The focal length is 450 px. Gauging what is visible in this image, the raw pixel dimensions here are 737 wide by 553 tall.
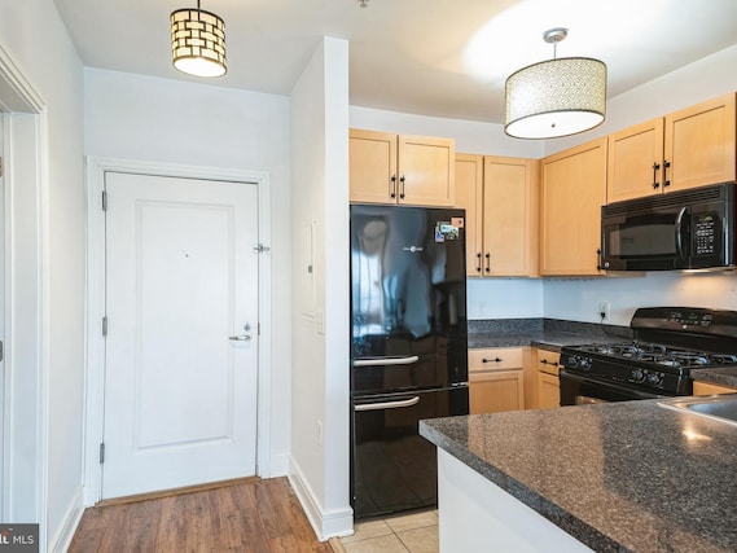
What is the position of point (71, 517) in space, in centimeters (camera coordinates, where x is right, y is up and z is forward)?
(-155, -126, 234)

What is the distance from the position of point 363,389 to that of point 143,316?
150cm

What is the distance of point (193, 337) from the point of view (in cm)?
294

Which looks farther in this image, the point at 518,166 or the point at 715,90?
the point at 518,166

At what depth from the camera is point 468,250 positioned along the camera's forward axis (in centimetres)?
336

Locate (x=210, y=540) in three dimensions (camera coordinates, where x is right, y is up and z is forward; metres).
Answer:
(-0.81, -1.36, 2.31)

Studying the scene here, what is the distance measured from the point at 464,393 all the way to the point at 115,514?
2128 mm

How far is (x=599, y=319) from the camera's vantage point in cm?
339

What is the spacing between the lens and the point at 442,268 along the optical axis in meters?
2.64

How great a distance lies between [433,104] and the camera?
3.34 metres

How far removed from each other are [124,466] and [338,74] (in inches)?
105

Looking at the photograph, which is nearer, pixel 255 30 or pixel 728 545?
pixel 728 545

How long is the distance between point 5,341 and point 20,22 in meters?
1.22

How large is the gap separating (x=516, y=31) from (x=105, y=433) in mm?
3279

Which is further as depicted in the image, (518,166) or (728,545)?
(518,166)

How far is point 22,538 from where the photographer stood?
69.6 inches

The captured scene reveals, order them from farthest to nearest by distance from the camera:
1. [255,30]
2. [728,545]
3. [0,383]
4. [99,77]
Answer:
[99,77] > [255,30] > [0,383] > [728,545]

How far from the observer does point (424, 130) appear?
3583 mm

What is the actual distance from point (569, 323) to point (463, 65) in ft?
7.07

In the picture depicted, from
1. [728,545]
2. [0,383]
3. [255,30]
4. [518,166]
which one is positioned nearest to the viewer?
[728,545]

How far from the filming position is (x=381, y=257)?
2483 millimetres

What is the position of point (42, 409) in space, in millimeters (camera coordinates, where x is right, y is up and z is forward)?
(-1371, -560, 1879)

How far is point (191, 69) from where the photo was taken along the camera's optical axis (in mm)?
1767
